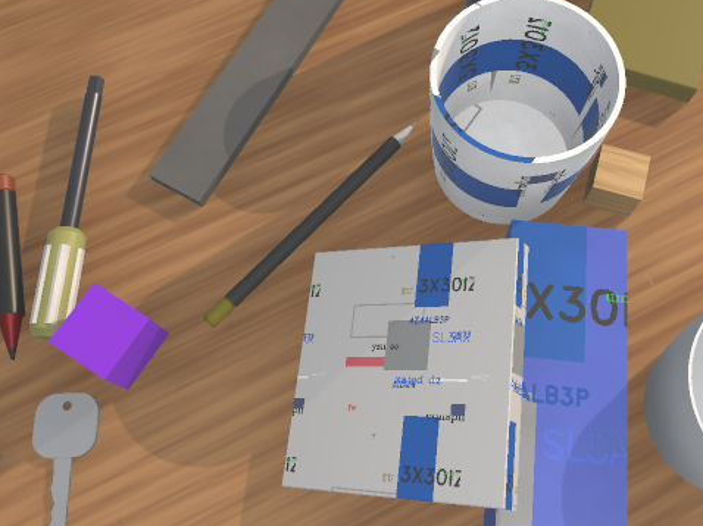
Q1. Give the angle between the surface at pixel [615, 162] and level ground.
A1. 0°

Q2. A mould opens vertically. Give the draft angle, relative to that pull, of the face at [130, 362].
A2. 0°

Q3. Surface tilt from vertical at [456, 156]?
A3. 3°

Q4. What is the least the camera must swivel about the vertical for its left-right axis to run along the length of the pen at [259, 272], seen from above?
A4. 46°

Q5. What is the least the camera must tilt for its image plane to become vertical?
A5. 73°

